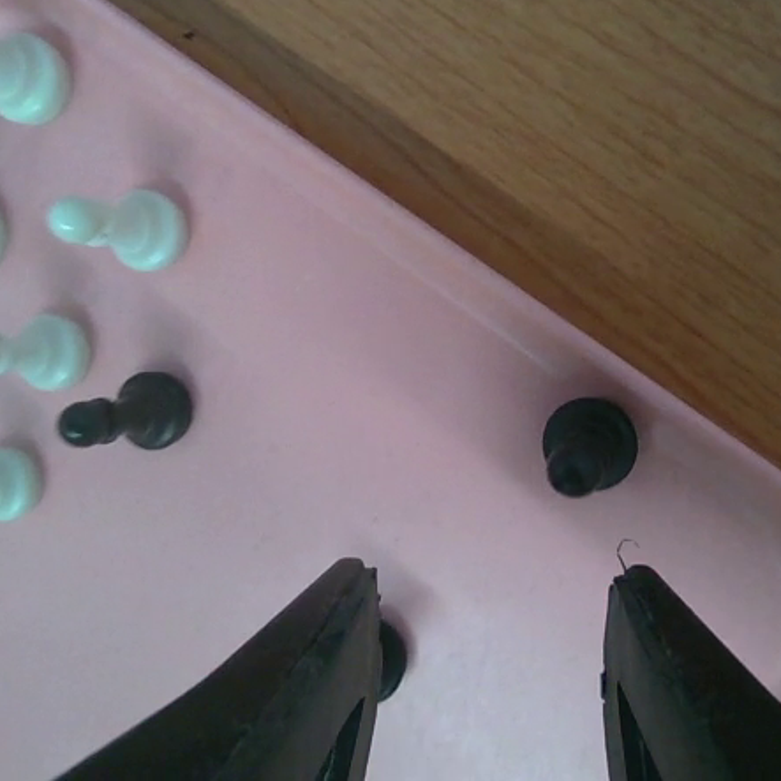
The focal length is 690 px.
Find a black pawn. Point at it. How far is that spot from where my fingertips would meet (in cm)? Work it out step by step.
Where the fingertips would meet: pixel (498, 601), depth ~ 9.5 cm
Black pawn: pixel (150, 411), depth ~ 13.2 cm
Ahead = object depth - fingertip depth = 13.2 - 9.5 = 3.7 cm
Right of the fingertips ~ -6.6 cm
Down from the fingertips ~ -2.3 cm
Straight-line distance = sqrt(ahead**2 + right**2 + down**2) = sqrt(3.7**2 + (-6.6)**2 + (-2.3)**2) = 7.9 cm
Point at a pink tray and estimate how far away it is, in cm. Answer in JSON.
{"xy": [378, 379], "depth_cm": 12.8}
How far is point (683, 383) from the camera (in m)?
0.117
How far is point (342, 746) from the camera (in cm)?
7.9
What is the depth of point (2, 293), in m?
0.148
